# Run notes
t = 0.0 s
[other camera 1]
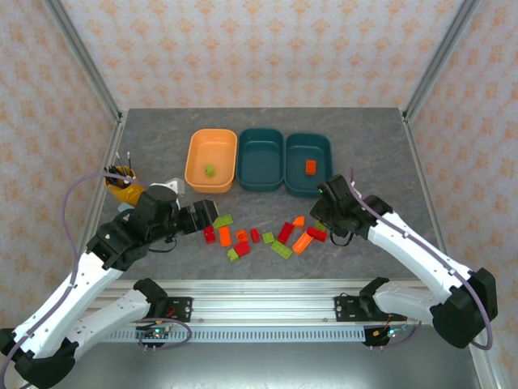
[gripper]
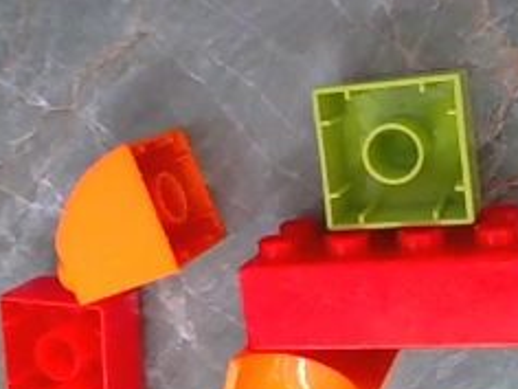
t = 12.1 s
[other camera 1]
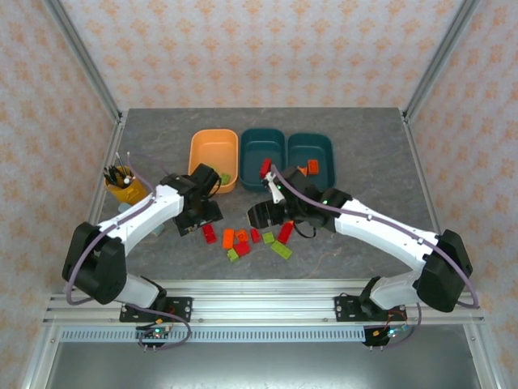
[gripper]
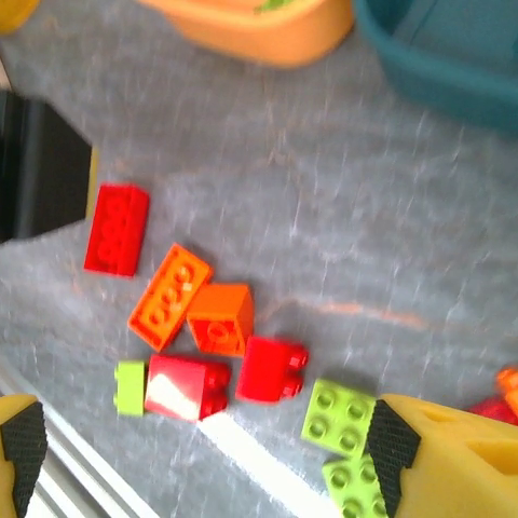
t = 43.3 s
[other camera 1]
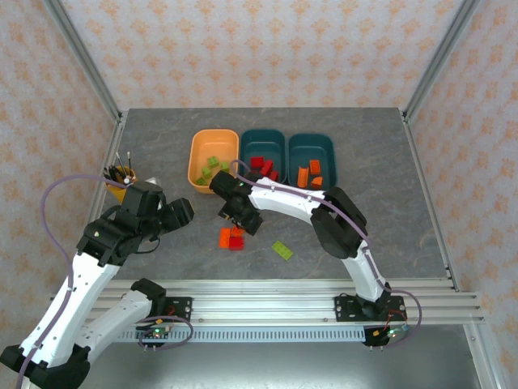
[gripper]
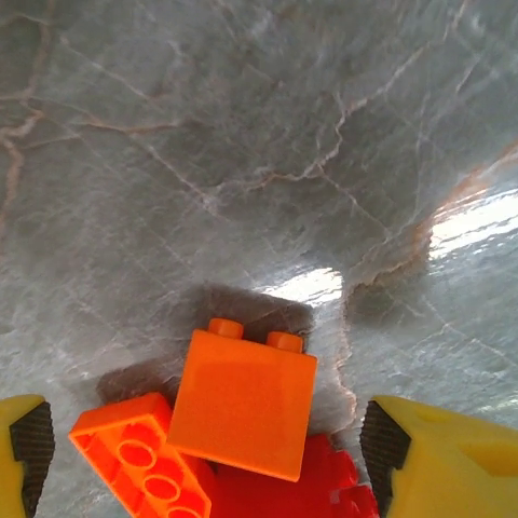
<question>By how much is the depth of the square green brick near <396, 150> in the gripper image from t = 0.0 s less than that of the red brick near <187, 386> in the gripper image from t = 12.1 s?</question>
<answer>0.056 m</answer>
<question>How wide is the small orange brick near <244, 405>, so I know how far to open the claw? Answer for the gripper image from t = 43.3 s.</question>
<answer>0.032 m</answer>
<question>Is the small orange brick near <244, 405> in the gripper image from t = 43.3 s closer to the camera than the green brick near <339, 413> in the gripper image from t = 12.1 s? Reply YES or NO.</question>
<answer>YES</answer>
